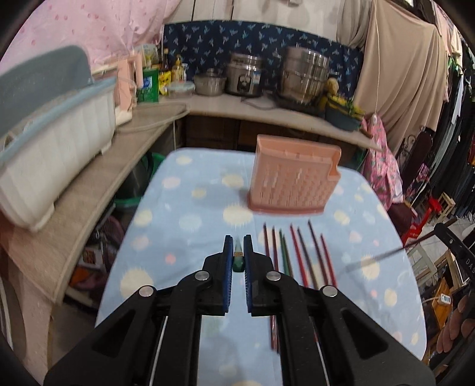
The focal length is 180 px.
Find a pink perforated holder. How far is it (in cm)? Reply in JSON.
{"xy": [293, 181], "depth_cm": 33.1}
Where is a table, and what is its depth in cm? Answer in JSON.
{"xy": [184, 207], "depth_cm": 37.1}
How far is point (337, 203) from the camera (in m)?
0.43
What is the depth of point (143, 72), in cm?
59.8
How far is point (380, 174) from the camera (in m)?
0.86
